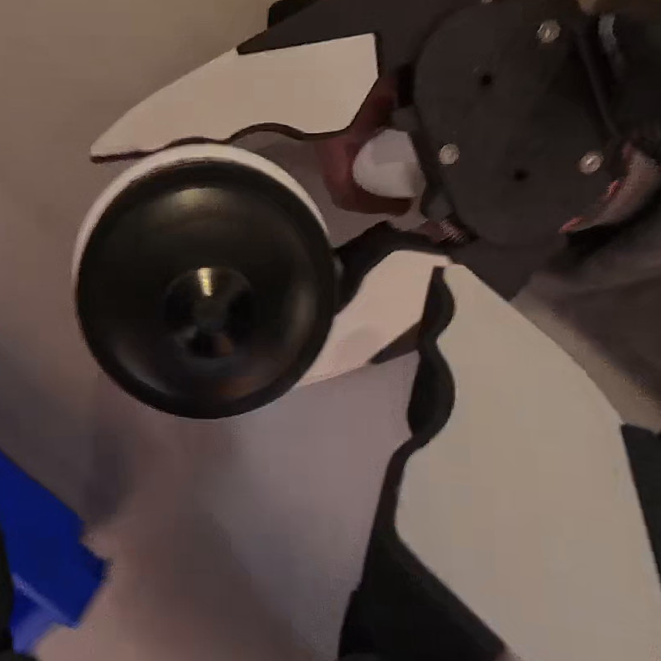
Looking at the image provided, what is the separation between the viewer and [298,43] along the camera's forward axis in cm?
19.6

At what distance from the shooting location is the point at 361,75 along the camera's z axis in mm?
202

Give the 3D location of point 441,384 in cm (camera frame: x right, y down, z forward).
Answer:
(1.4, 0.7, 9.9)

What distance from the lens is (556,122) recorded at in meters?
0.21

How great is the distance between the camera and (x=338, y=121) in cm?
20.4

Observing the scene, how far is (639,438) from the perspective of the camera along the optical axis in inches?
3.73

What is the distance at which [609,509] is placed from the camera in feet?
0.27

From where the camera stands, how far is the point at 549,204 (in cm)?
21.9

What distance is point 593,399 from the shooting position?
99 millimetres

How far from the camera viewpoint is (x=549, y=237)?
0.23 metres
